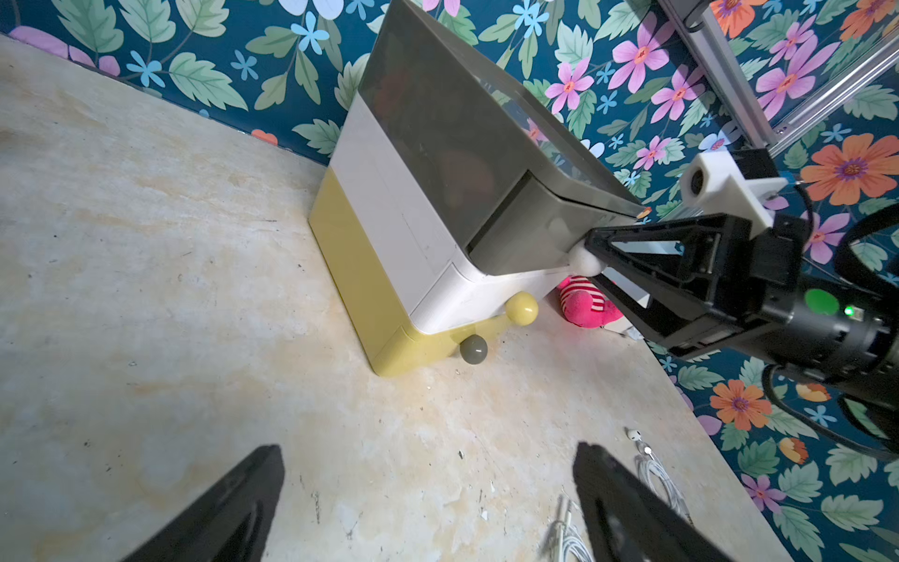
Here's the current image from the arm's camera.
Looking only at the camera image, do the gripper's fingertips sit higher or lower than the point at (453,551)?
The gripper's fingertips are higher in the camera image.

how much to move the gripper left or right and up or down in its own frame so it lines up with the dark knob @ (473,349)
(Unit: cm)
Move 3.8 cm right and 10.7 cm down.

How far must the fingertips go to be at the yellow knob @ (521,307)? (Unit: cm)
About 19.4 cm.

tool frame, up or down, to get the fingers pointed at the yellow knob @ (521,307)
Shift down.

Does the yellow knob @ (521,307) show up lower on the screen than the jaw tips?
No.

